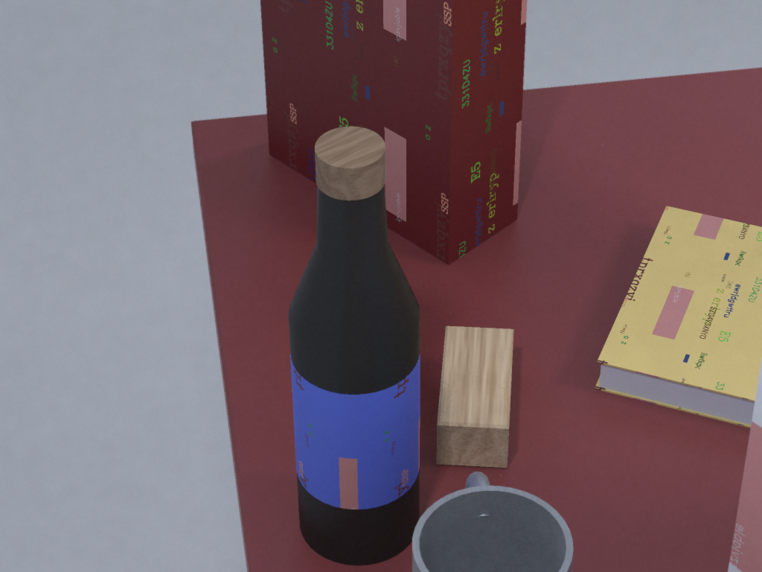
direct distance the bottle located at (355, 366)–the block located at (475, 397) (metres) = 0.15
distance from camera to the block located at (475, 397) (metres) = 0.99
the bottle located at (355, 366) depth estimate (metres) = 0.86
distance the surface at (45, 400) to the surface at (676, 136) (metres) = 1.13
